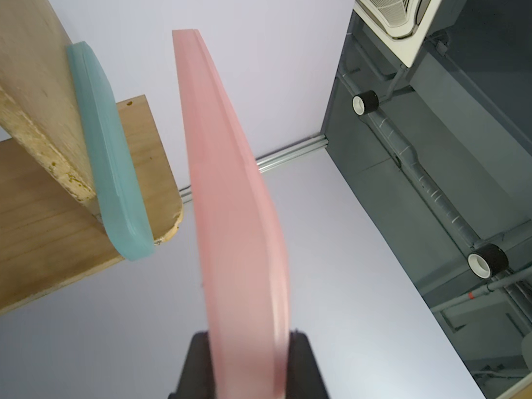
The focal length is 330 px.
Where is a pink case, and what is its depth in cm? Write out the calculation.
Pixel: (240, 237)
Edges: (196, 225), (277, 216)
Span in the image = √((277 - 196)² + (225 - 216)²) = 81 px
Real span ≈ 2.0 cm
Distance from the camera = focal length · real span / span in the image = 330 · 2.0 / 81 = 8.1 cm
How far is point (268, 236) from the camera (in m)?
0.076
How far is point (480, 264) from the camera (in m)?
1.790
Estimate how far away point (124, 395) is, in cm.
68.1
